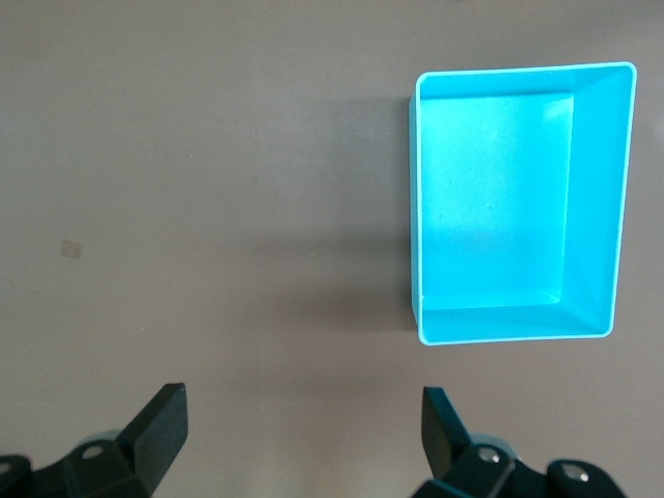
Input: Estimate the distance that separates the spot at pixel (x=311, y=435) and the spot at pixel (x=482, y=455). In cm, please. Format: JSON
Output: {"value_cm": 59.1}
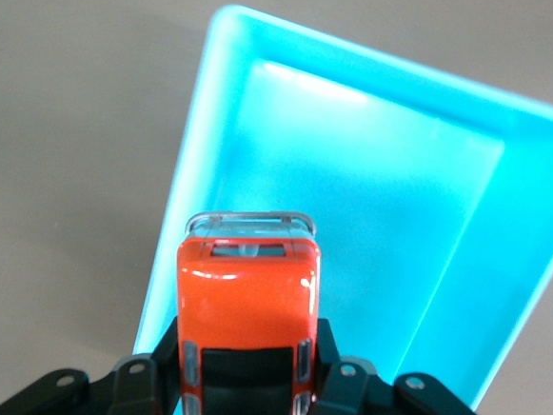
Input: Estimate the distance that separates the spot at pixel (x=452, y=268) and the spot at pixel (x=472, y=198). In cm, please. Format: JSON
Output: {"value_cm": 6.5}
